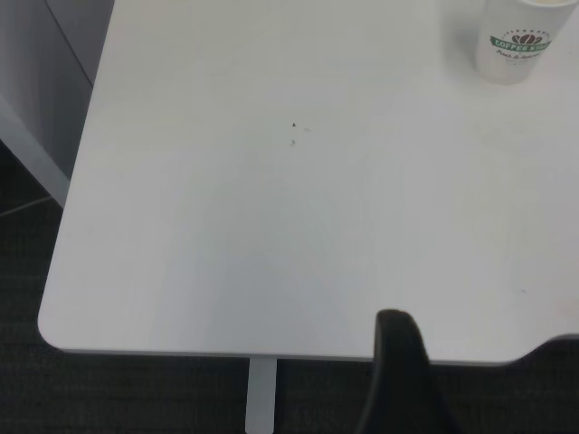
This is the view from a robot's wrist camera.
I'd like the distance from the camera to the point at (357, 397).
51.7 inches.
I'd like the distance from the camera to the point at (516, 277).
19.4 inches.
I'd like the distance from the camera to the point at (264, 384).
52.0 inches.
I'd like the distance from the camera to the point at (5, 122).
24.9 inches.
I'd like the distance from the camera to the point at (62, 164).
29.5 inches.
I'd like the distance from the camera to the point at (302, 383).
52.5 inches.
